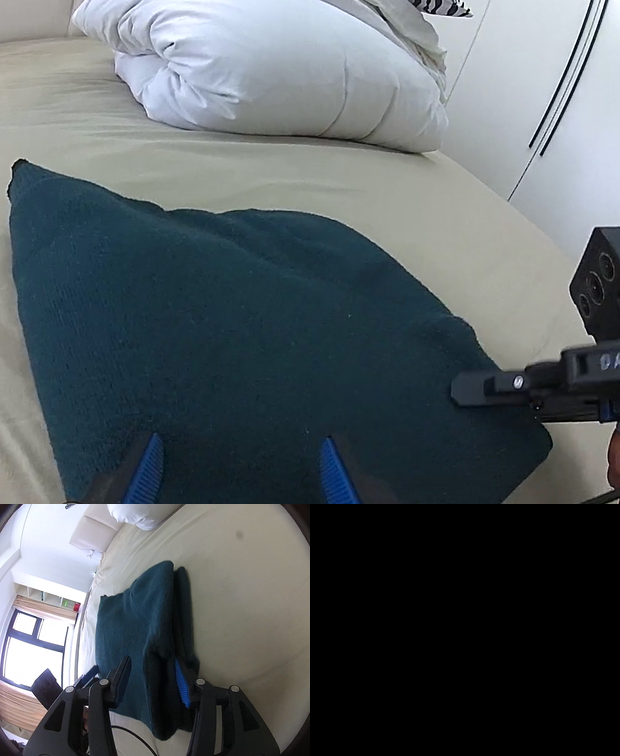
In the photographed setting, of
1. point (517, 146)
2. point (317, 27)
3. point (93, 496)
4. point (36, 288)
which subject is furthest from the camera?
point (517, 146)

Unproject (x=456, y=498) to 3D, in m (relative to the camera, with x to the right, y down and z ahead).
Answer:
(0.081, 0.116, 0.154)

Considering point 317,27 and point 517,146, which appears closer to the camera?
point 317,27

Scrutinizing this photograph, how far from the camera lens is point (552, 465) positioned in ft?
0.757

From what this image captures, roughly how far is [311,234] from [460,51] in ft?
5.772

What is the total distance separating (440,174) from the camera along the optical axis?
2.518ft

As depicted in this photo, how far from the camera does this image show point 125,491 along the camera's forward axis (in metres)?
0.067

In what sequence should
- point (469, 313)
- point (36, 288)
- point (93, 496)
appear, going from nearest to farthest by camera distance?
point (93, 496) < point (36, 288) < point (469, 313)

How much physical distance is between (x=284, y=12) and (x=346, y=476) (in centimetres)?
51.2

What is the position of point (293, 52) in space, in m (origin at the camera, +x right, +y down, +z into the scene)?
(-0.010, -0.256, 0.441)

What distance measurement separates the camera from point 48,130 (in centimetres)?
35.4

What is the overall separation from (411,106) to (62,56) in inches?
35.12

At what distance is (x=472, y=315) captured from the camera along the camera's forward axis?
0.348 m

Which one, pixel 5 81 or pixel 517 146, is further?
pixel 517 146

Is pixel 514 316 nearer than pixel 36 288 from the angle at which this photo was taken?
No

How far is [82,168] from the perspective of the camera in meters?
0.301

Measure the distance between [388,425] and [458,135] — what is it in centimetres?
173.4

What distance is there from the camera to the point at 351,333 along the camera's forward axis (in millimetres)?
206

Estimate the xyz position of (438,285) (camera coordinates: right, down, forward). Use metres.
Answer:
(0.128, 0.028, 0.366)

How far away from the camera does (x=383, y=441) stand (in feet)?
0.537

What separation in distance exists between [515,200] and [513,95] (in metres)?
0.468

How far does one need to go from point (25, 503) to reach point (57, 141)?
36.9 cm

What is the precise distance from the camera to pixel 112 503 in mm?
62
